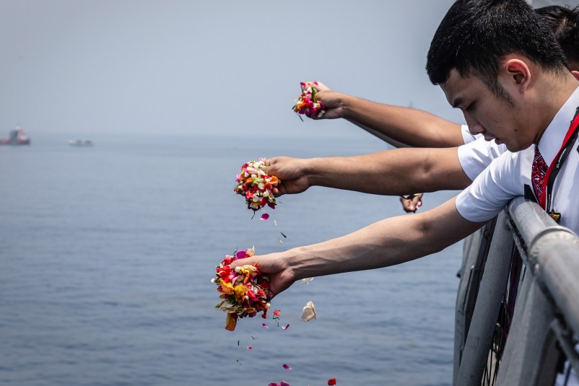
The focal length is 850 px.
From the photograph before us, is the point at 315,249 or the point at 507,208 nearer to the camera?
the point at 507,208

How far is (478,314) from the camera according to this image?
3.67 meters

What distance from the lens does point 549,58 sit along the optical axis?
2.92 m

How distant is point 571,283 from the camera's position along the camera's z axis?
1509 millimetres

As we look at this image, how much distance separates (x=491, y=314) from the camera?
11.8 feet

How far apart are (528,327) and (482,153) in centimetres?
260

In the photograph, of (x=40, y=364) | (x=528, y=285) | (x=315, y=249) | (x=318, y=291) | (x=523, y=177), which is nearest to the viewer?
(x=528, y=285)

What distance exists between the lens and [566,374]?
5.90 ft

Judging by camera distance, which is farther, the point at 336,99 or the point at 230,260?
the point at 336,99

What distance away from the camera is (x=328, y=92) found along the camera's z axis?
594 centimetres

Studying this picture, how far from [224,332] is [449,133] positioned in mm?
24442

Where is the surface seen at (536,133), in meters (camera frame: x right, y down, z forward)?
(0.85, -0.21, 2.94)

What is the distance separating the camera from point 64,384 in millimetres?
23119

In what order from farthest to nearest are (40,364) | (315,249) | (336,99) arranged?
(40,364) > (336,99) > (315,249)

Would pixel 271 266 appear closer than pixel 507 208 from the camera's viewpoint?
No

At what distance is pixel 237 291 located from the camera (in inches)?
155

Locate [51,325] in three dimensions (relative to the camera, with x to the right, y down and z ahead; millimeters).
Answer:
(-8639, 4798, 31180)

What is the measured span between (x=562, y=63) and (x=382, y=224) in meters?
1.31

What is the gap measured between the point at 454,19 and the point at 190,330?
88.4ft

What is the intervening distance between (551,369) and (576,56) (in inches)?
108

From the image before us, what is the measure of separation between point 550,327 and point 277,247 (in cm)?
4490

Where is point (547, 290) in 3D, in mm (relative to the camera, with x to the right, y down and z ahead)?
(535, 202, 1766)

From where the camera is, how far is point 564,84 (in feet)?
9.55
